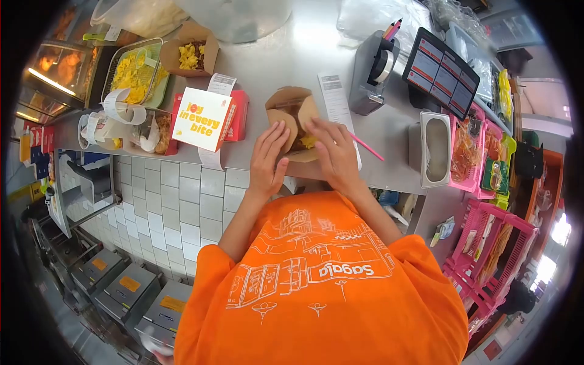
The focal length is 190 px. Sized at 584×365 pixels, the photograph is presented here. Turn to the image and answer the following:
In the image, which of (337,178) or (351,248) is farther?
(337,178)

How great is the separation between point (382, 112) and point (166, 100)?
0.604 metres

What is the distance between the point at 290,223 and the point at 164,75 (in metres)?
0.493

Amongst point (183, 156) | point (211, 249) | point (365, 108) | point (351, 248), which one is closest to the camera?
point (351, 248)

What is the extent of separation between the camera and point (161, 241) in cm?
130.4

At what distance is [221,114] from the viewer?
30.3cm

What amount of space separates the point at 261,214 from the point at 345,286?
0.272m

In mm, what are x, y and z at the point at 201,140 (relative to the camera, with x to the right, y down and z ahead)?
(-172, -78, 314)

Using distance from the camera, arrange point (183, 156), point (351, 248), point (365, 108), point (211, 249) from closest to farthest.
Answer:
1. point (351, 248)
2. point (211, 249)
3. point (365, 108)
4. point (183, 156)

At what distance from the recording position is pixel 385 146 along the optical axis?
1.656ft

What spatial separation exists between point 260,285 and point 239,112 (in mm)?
317

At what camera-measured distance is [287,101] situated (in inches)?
13.71

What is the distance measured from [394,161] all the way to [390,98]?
0.601 ft

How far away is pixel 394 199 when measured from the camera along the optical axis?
3.659ft

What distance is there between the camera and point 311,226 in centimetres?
30.8

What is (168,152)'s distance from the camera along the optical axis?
41.3 cm

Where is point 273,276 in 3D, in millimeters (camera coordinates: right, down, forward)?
(-27, 123, 223)

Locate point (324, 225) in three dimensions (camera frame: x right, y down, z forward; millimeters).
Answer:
(53, 74, 313)

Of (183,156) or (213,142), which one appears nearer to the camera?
(213,142)

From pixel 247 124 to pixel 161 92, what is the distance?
26.6cm

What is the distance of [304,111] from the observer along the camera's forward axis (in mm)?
339

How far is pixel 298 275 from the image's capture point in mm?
220

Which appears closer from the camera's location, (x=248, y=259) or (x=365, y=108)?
(x=248, y=259)
